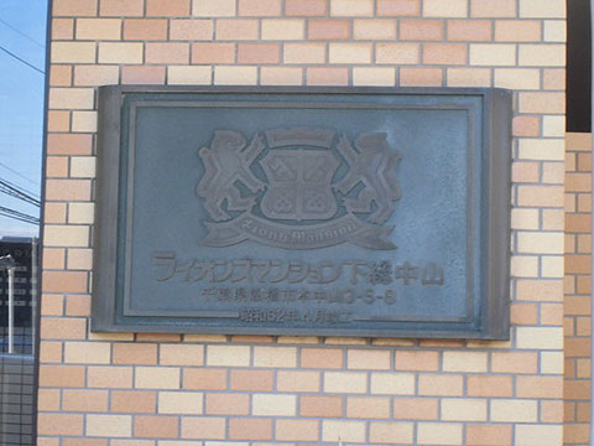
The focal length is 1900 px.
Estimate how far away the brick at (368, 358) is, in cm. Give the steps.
Opposite edges: (347, 359), (390, 360)
Physical size: about 9.1 cm
Size in the image = sqrt((390 - 347)^2 + (360 - 359)^2) = 43 px
Distance from the camera = focal length * physical size / size in the image = 1900 * 9.1 / 43 = 402.1 cm
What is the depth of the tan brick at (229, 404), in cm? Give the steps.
Opposite edges: (204, 403), (249, 404)
Physical size: about 9.5 cm
Size in the image = sqrt((249 - 204)^2 + (404 - 403)^2) = 45 px
Distance from the camera = focal length * physical size / size in the image = 1900 * 9.5 / 45 = 401.1 cm
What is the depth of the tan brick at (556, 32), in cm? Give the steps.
Opposite edges: (543, 31), (565, 31)
Physical size: about 4.8 cm
Size in the image = 565 - 543 = 22 px
Distance from the camera = focal length * physical size / size in the image = 1900 * 4.8 / 22 = 414.5 cm
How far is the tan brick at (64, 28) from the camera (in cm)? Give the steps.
Opposite edges: (51, 28), (73, 28)
Physical size: about 4.9 cm
Size in the image = 73 - 51 = 22 px
Distance from the camera = focal length * physical size / size in the image = 1900 * 4.9 / 22 = 423.2 cm
